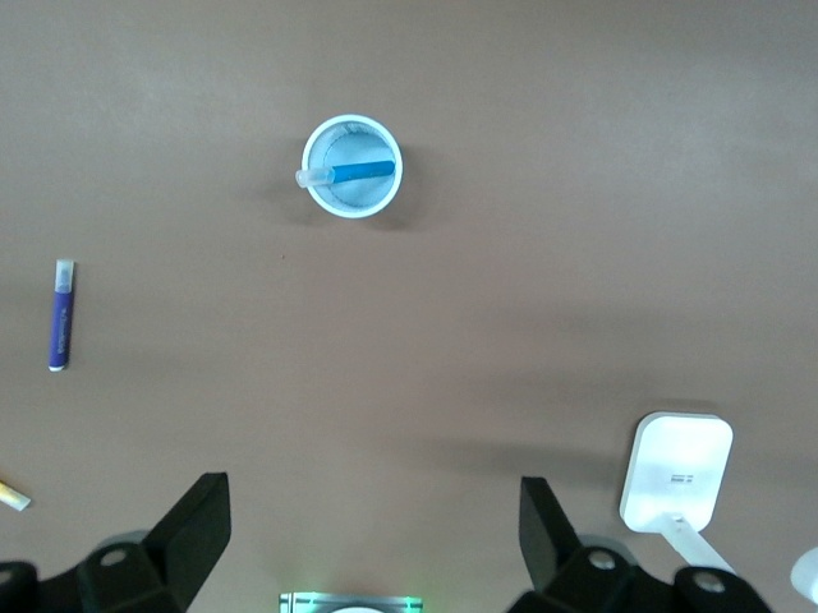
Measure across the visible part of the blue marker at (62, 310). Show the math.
True size ≈ 13.3 cm
Endpoints: (58, 371), (66, 259)
Apparent size = √((66 − 58)² + (371 − 259)²) = 112 px
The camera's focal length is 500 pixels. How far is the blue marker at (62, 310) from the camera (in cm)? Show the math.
Distance = focal length × true size / apparent size = 500 × 13.3 / 112 = 59.4 cm
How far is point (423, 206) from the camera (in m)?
0.55
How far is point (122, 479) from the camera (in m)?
0.62
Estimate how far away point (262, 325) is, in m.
0.57
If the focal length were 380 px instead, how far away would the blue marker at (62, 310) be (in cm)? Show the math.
Distance = focal length × true size / apparent size = 380 × 13.3 / 112 = 45.1 cm
